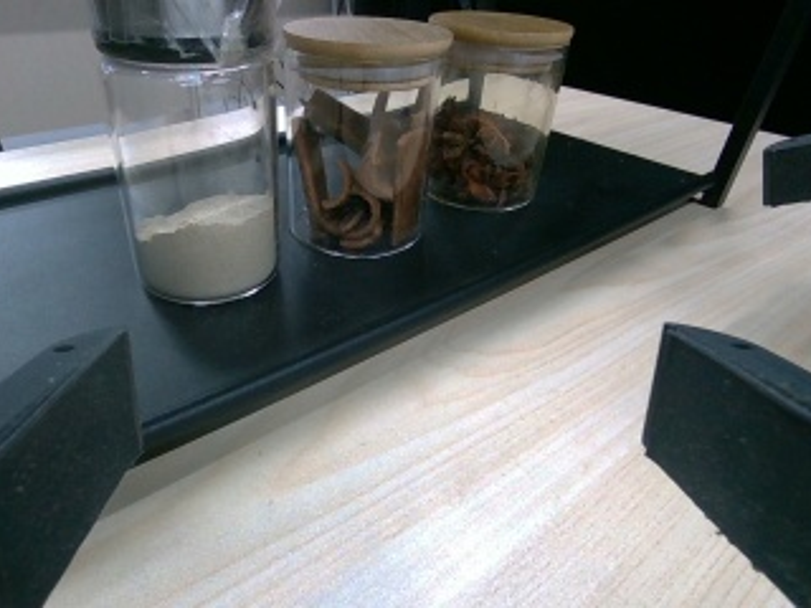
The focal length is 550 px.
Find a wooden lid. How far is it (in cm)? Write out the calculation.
Pixel: (513, 31)
Endpoints: (436, 24), (570, 35)
Span in the image = sqrt((570 - 436)^2 + (35 - 24)^2) = 134 px
Real span ≈ 6.1 cm
Depth = focal length * real span / span in the image = 550 * 6.1 / 134 = 25.0 cm
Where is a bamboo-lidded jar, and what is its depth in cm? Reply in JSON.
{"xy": [363, 62], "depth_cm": 19.6}
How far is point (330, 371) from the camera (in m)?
0.188
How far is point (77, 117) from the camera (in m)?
1.479
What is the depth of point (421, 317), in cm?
20.4
